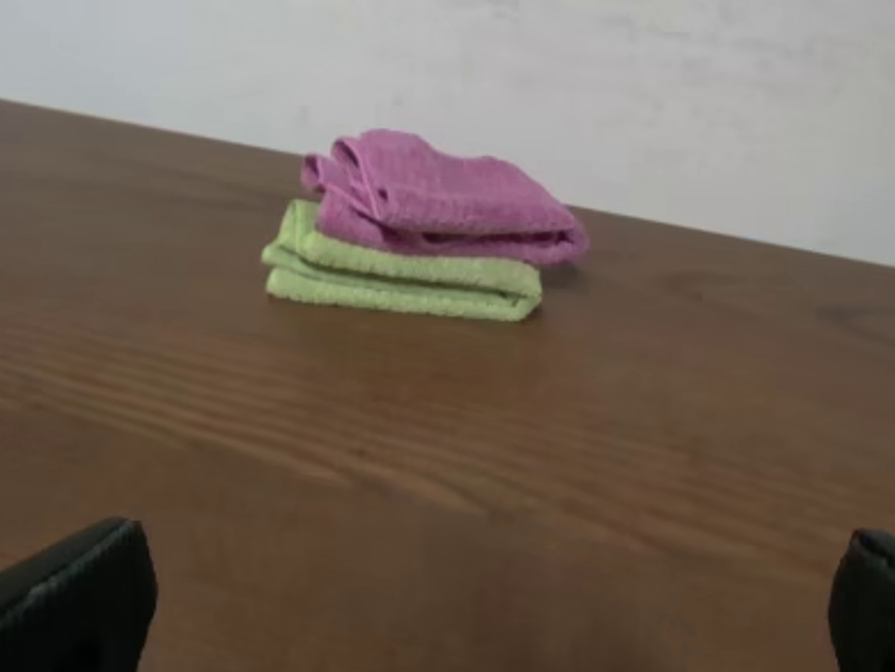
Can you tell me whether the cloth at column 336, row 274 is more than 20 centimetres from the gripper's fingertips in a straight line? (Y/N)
Y.
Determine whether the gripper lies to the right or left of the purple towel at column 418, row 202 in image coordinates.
right
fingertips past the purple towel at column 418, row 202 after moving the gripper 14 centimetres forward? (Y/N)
N.
